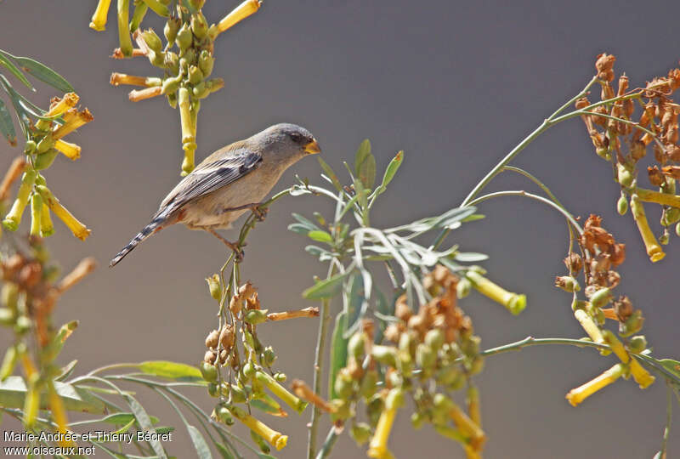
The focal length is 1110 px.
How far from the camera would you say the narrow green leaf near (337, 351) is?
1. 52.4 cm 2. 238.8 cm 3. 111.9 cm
1

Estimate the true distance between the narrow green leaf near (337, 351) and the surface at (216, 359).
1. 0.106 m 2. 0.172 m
1

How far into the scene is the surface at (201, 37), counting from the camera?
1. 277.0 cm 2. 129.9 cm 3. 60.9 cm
3

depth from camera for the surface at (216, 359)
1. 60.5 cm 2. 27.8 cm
1

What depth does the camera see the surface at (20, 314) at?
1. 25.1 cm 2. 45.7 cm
2

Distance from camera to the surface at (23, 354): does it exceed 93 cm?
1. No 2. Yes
1

